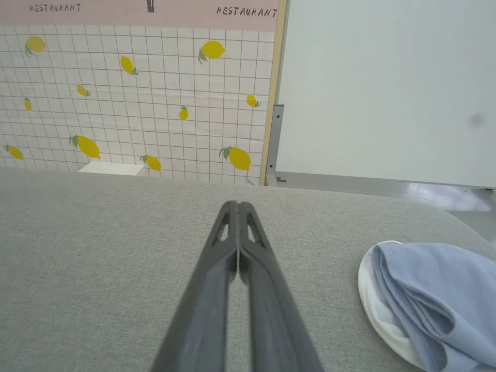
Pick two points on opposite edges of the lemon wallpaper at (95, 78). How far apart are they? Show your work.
Actual size: about 48.0 cm
Endpoints: (95, 25), (96, 160)
Apparent size = sqrt((96 - 95)^2 + (160 - 25)^2) = 135 px
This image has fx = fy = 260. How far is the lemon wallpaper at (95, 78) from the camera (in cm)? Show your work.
Distance = focal length * actual size / apparent size = 260 * 48.0 / 135 = 92.4 cm
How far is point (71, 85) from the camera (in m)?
0.882
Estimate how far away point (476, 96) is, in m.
0.935
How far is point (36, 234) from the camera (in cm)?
30.2
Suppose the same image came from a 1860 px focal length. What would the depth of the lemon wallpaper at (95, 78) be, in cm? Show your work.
Distance = focal length * actual size / apparent size = 1860 * 48.0 / 135 = 661.3 cm
